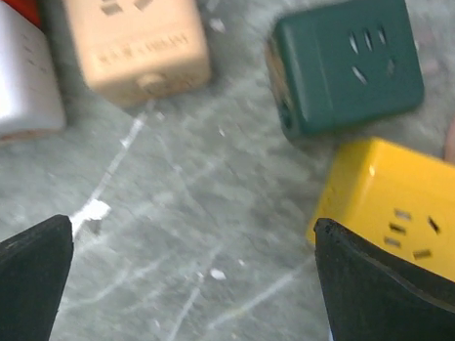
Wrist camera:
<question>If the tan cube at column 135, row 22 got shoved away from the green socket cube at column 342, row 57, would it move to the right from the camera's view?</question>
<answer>No</answer>
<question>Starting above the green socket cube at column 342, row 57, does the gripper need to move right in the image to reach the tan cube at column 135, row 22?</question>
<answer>No</answer>
